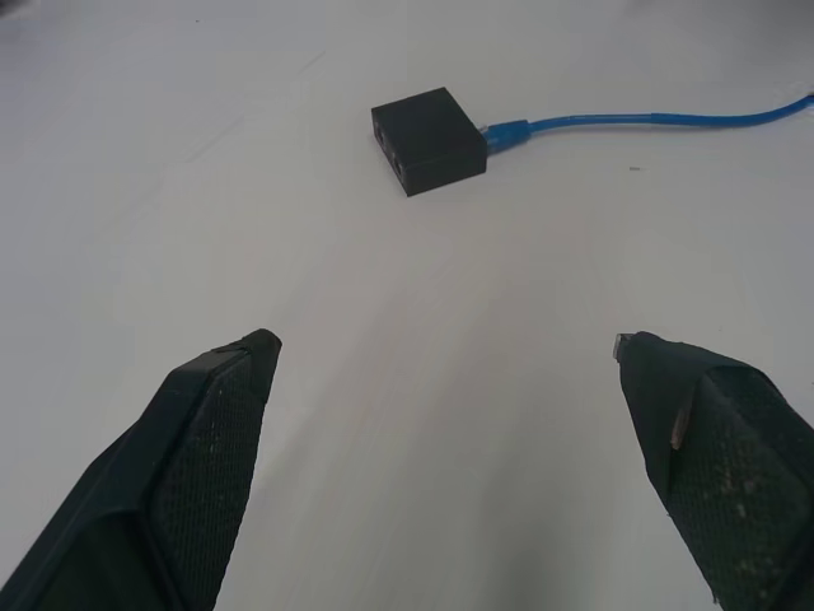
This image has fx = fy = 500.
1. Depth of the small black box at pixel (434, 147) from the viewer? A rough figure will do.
0.24 m
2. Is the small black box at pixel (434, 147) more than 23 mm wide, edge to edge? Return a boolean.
True
